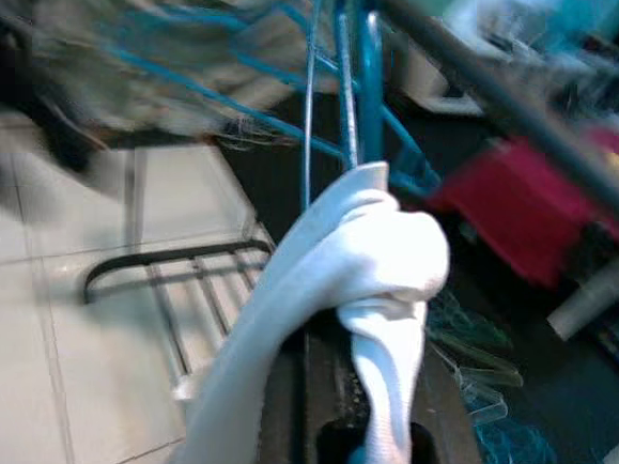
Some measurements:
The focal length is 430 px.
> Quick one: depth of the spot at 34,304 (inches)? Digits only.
39.4
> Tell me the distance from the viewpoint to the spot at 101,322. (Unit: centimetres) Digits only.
101.4
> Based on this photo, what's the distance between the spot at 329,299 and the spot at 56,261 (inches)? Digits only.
47.6
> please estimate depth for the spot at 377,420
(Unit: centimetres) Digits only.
6.2
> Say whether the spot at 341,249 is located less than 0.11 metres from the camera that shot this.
Yes
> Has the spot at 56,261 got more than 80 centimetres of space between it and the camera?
Yes
